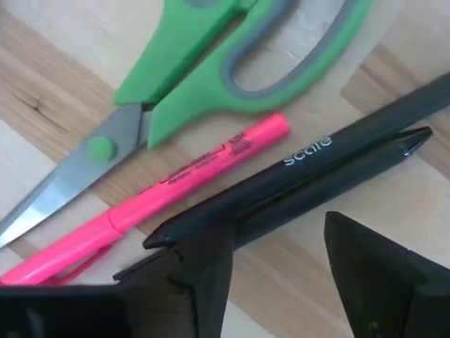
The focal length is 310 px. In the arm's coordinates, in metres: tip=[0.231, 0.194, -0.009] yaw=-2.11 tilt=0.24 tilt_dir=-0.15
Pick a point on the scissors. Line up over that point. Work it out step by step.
Scissors: pixel (231, 65)
Spot straight below the gripper: (280, 221)
Gap right in the image ~ -0.018 m
Gap up in the image ~ 0.056 m
Image right, in the arm's axes = (cos(yaw), sin(yaw)) = (cos(-2.11), sin(-2.11)) = (-0.513, -0.858)
Image up, in the arm's axes = (-sin(yaw), cos(yaw)) = (0.858, -0.513)
Move = gap right * image right + gap up * image up = -0.018 * (-0.513, -0.858) + 0.056 * (0.858, -0.513) = (0.057, -0.013) m
Goal = tip + move = (0.231, 0.194) + (0.057, -0.013) = (0.288, 0.181) m
Distance to move = sqrt(0.057**2 + (-0.013)**2) = 0.058 m
Lined up before the move (within 0.02 m)? 0.058 >= 0.02, so no
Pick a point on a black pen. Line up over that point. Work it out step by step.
Black pen: pixel (326, 161)
Spot straight below the gripper: (280, 221)
Gap right in the image ~ 0.016 m
Gap up in the image ~ 0.022 m
Image right, in the arm's axes = (cos(yaw), sin(yaw)) = (cos(-2.11), sin(-2.11)) = (-0.513, -0.858)
Image up, in the arm's axes = (-sin(yaw), cos(yaw)) = (0.858, -0.513)
Move = gap right * image right + gap up * image up = 0.016 * (-0.513, -0.858) + 0.022 * (0.858, -0.513) = (0.011, -0.025) m
Goal = tip + move = (0.231, 0.194) + (0.011, -0.025) = (0.242, 0.169) m
Distance to move = sqrt(0.011**2 + (-0.025)**2) = 0.027 m
Lined up before the move (within 0.02 m)? 0.027 >= 0.02, so no
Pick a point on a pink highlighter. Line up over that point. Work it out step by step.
Pink highlighter: pixel (160, 194)
Spot straight below the gripper: (280, 221)
Gap right in the image ~ -0.044 m
Gap up in the image ~ 0.010 m
Image right, in the arm's axes = (cos(yaw), sin(yaw)) = (cos(-2.11), sin(-2.11)) = (-0.513, -0.858)
Image up, in the arm's axes = (-sin(yaw), cos(yaw)) = (0.858, -0.513)
Move = gap right * image right + gap up * image up = -0.044 * (-0.513, -0.858) + 0.010 * (0.858, -0.513) = (0.031, 0.033) m
Goal = tip + move = (0.231, 0.194) + (0.031, 0.033) = (0.262, 0.227) m
Distance to move = sqrt(0.031**2 + 0.033**2) = 0.045 m
Lined up before the move (within 0.02 m)? 0.045 >= 0.02, so no
